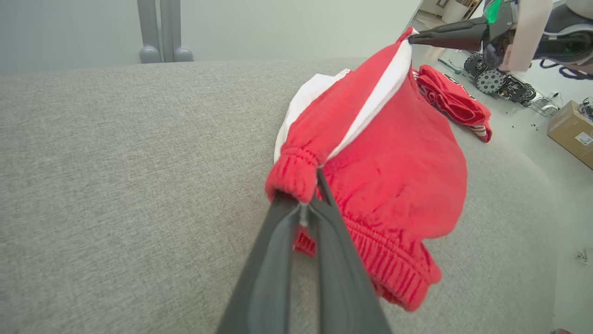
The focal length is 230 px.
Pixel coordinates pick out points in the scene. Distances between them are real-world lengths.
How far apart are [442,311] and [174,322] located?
18.1 cm

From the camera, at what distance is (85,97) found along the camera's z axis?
0.189 meters

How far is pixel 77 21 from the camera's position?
15.23 inches

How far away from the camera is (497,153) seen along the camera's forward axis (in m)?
0.382

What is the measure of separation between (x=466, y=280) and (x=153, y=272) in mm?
238

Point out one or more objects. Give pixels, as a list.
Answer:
- waistband (398, 265)

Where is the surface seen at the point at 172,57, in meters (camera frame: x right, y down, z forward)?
(-0.292, -0.240, 0.527)

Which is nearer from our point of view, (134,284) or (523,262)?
(134,284)

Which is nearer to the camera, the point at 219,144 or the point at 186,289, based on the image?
the point at 186,289

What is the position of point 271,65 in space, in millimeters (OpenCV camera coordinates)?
(-37, -140, 336)

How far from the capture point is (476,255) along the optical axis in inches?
8.29

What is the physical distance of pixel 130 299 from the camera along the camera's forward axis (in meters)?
0.110

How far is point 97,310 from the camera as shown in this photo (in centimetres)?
10.4

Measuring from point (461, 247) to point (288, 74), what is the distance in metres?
0.288

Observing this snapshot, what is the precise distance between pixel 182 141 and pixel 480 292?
28.4 centimetres

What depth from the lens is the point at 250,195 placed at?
0.554ft

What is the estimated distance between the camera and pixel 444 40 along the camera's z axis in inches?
10.83

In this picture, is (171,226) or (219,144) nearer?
(171,226)
